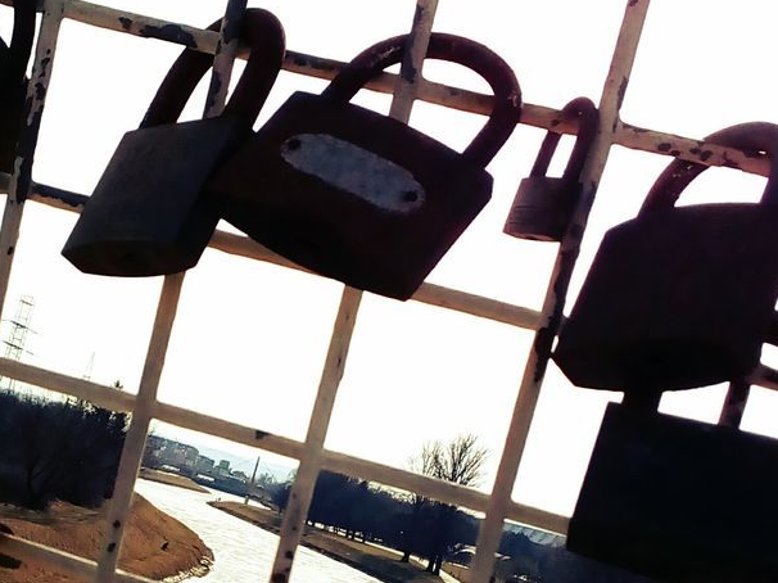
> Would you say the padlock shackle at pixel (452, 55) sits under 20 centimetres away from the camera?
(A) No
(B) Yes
A
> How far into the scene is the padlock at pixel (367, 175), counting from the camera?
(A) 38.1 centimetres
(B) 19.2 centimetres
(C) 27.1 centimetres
A
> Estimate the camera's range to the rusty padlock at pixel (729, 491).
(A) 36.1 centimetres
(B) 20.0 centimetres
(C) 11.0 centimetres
A
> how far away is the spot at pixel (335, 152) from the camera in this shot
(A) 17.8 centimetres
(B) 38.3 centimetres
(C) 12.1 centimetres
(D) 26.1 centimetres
B
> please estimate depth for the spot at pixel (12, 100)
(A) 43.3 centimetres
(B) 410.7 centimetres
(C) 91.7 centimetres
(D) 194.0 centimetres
A
